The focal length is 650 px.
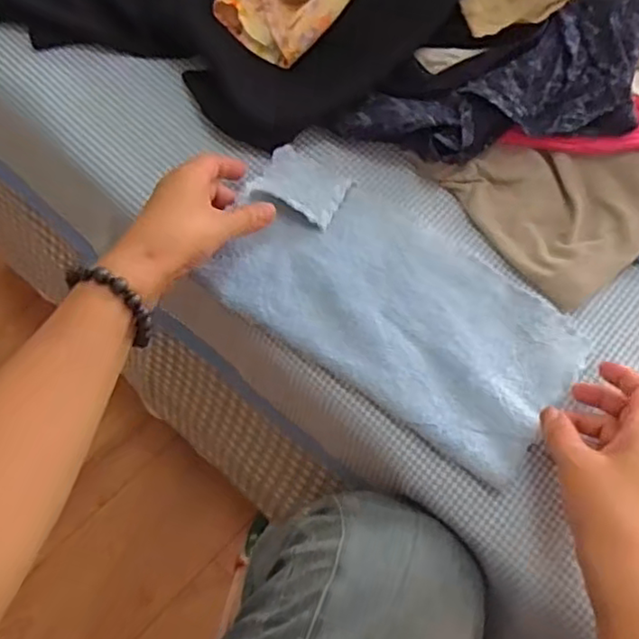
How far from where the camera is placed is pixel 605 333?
49.8 centimetres

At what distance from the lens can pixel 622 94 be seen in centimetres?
50.8

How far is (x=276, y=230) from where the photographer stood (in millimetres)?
510

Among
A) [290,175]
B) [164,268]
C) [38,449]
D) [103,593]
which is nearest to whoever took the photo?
[38,449]

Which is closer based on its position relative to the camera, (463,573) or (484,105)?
(463,573)

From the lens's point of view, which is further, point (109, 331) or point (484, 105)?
point (484, 105)

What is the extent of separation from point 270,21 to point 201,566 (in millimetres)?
700

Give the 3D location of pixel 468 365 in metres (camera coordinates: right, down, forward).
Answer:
(0.108, 0.034, 0.473)

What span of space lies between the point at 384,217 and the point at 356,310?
0.282 ft

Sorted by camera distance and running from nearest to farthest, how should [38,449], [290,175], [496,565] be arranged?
1. [38,449]
2. [496,565]
3. [290,175]

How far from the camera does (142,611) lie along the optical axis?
878 millimetres

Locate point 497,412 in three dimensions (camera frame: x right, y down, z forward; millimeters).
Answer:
(126, 66, 462)

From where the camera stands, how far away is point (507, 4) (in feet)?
1.782

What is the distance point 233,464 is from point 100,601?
0.345 metres

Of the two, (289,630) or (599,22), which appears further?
(599,22)

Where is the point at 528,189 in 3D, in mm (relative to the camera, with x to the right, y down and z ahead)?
(171, -106, 532)

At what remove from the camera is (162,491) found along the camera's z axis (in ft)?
2.985

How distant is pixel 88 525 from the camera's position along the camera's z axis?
0.903 meters

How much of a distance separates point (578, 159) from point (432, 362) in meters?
0.213

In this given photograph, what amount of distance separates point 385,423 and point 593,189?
0.256 m

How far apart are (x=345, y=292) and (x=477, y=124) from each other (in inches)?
7.13

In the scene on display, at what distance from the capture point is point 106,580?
0.880 metres

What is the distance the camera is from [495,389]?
468 millimetres
